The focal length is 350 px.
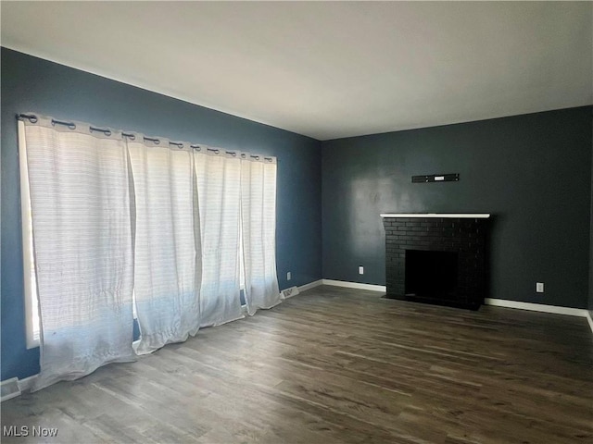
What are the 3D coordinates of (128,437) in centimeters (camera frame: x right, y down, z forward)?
(-99, 127, 203)

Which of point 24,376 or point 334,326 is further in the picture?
point 334,326

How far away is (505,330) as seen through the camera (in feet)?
12.2

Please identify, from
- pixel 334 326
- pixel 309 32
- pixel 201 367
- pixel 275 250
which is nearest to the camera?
pixel 309 32

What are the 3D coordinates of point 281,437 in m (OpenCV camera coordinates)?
(-0.09, 1.26, 2.01)

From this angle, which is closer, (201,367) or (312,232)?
(201,367)

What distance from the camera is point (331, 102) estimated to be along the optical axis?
3832 millimetres

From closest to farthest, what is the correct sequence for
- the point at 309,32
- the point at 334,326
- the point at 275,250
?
the point at 309,32
the point at 334,326
the point at 275,250

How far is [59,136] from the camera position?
2.70 m

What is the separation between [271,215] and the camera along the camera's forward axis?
4.81 m

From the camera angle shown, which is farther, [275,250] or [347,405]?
[275,250]

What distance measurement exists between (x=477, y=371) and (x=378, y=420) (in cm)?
114

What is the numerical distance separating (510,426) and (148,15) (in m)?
3.30

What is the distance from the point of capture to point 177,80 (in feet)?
10.4

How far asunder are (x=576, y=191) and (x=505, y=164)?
0.85 m

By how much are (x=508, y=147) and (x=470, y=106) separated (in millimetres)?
983

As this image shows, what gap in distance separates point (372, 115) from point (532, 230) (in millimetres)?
2535

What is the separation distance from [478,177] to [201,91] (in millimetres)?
3781

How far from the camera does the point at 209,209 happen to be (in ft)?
12.9

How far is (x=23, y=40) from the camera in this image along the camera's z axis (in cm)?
240

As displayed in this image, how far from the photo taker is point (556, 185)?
4.29 metres

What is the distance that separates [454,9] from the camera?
6.66 feet

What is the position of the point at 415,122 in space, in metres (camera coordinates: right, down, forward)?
(1.67, -1.40, 4.85)
